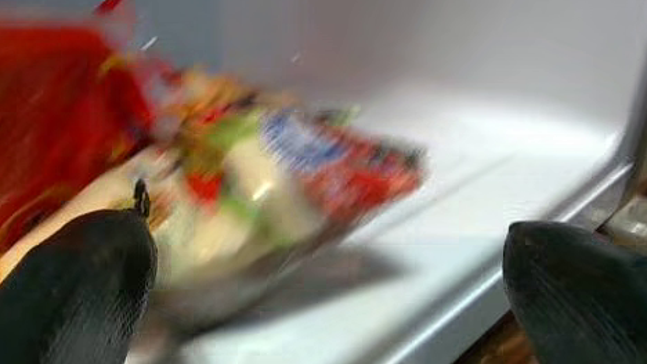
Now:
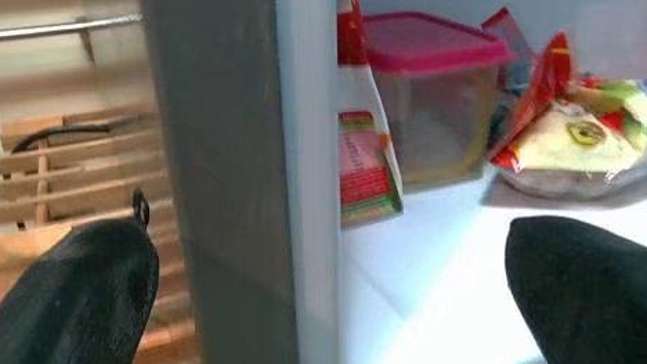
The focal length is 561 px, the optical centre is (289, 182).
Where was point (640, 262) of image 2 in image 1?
on the gripper
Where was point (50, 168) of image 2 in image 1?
out of view
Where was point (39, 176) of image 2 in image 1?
out of view
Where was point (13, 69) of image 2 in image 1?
out of view
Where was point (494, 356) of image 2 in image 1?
out of view
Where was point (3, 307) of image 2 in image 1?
on the gripper
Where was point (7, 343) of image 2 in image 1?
on the gripper
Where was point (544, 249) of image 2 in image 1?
on the gripper
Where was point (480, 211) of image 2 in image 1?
out of view
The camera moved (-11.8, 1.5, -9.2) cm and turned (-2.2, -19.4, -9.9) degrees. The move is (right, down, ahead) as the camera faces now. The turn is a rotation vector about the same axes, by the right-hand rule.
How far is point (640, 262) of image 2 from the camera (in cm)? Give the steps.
Same point in image 1: it moves with the camera, so can't triangulate
Depth: about 7.3 cm
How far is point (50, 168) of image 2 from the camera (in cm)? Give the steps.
Same point in image 1: out of view, so can't triangulate
Depth: about 42.6 cm
